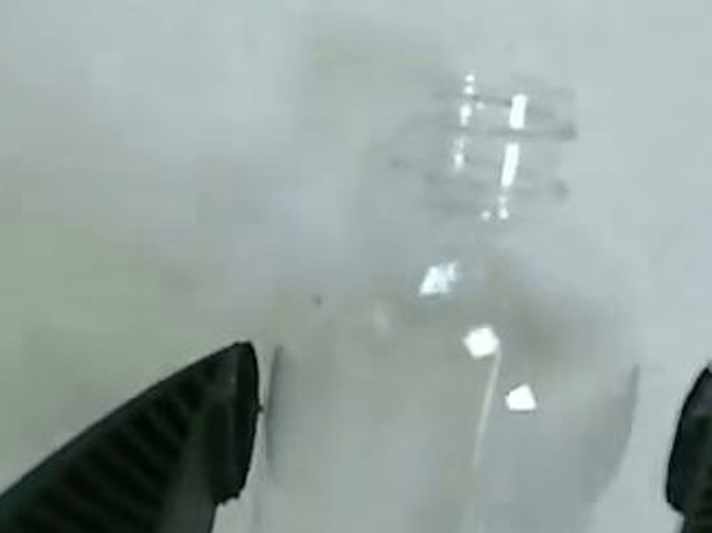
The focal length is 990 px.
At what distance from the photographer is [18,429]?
14.3 centimetres

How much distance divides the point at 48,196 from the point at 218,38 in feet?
0.105

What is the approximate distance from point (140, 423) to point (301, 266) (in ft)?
0.121

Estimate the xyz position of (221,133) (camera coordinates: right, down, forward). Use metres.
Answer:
(-0.018, -0.018, 0.131)

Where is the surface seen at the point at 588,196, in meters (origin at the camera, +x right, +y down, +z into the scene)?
(0.032, -0.010, 0.137)

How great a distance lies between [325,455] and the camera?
139 mm

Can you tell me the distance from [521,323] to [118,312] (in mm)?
57

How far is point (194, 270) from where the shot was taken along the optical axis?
0.450 feet

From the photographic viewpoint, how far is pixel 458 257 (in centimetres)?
13.8

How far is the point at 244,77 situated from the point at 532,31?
3.8 cm

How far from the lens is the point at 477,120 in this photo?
0.434ft

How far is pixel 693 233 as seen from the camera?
13.9cm

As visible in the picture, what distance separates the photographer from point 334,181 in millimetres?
134

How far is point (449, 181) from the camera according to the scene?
0.442ft

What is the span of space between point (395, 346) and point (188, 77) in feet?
0.153

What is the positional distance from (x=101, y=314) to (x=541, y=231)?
63mm

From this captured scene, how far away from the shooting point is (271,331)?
0.140 metres

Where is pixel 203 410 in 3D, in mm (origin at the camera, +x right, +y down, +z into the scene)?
(-17, 16, 113)
